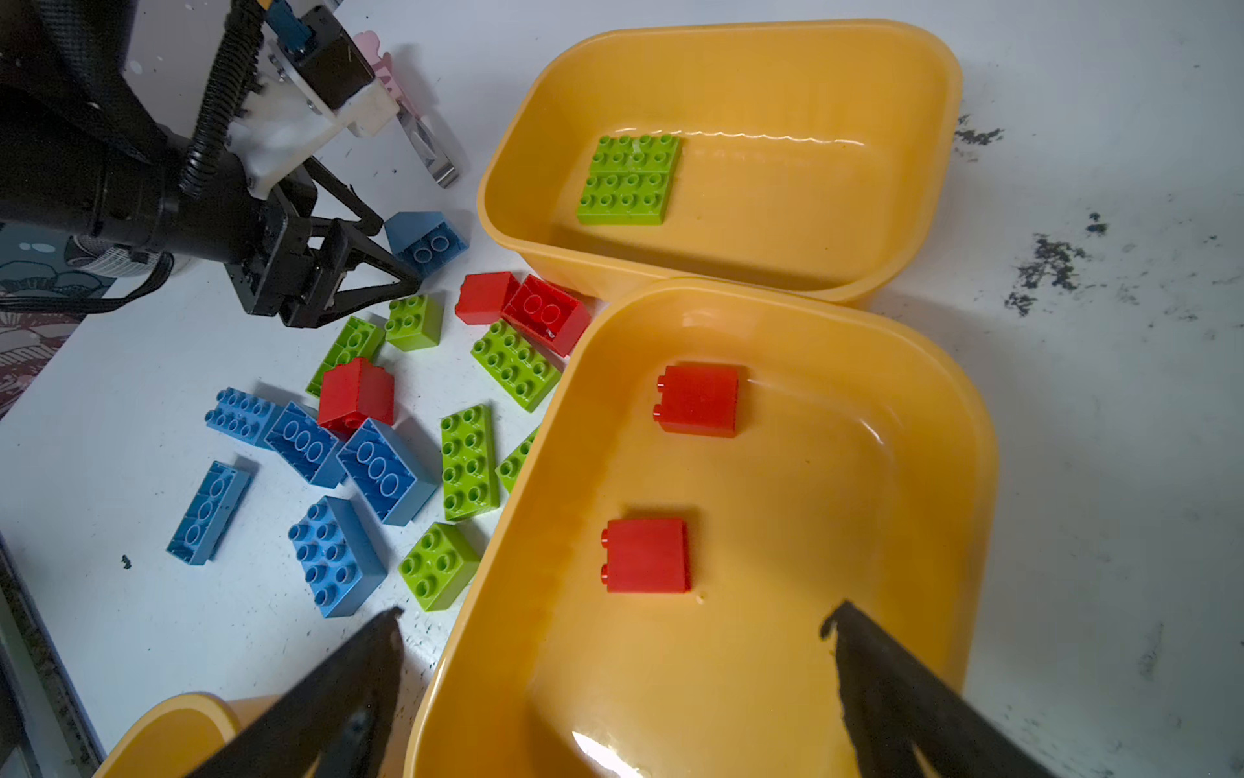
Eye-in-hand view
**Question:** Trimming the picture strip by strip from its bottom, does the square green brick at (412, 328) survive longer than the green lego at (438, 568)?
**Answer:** yes

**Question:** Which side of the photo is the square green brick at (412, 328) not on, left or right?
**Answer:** right

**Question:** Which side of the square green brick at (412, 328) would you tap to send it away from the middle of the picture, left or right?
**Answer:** right

